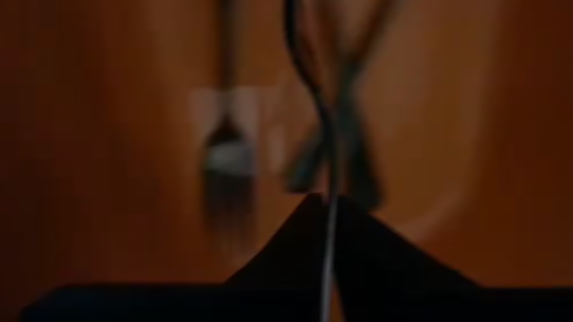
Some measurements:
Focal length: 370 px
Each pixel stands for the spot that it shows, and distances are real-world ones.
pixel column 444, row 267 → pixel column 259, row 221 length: 14.6cm
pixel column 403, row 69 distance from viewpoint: 18.1cm
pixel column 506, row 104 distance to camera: 16.9cm
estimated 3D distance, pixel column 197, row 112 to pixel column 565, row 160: 15.8cm
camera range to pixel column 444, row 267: 6.4cm
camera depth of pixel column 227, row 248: 20.6cm
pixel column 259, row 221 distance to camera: 20.3cm
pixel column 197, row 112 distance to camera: 17.1cm
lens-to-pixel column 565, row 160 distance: 14.8cm
